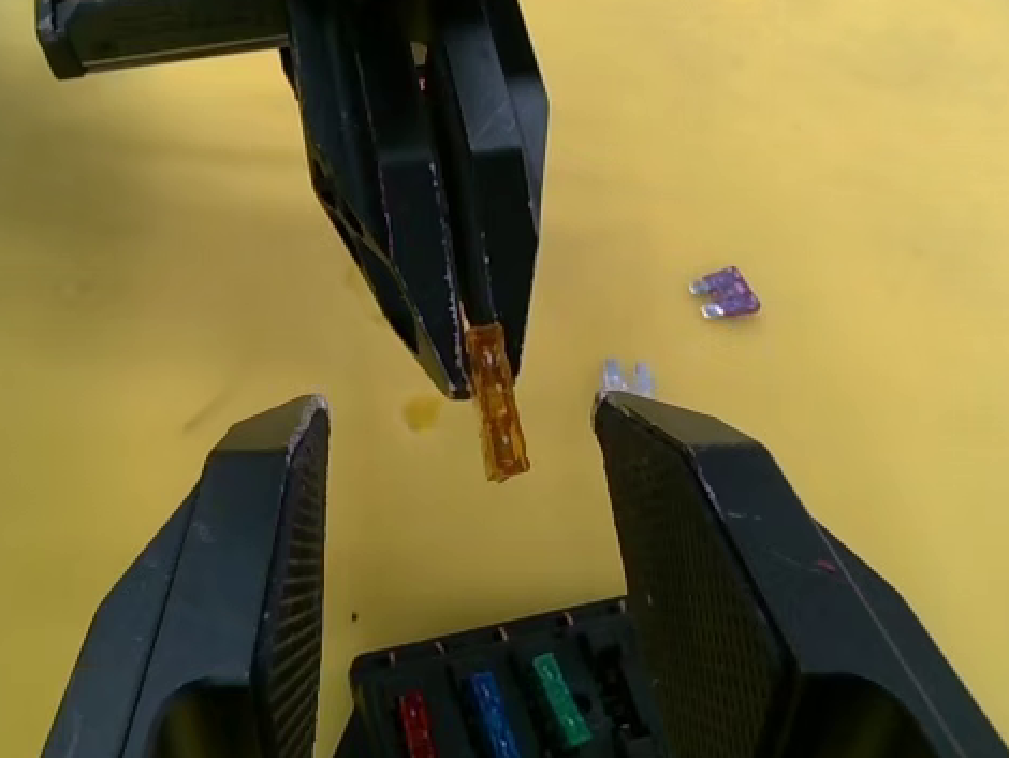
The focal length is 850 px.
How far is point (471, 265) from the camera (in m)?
0.11
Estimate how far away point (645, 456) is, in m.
0.09
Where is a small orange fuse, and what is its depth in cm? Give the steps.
Pixel: (490, 374)
Endpoints: (484, 325), (509, 475)
Size in the image = √((509 − 484)² + (475 − 325)²) = 152 px
Physical size ≈ 2.0 cm
Distance from the camera = focal length × physical size ÷ size in the image = 850 × 2.0 ÷ 152 = 11.2 cm
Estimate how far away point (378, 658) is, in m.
0.20
